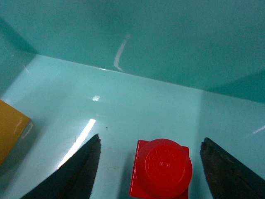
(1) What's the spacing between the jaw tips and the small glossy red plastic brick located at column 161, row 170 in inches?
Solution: Roughly 1 inch.
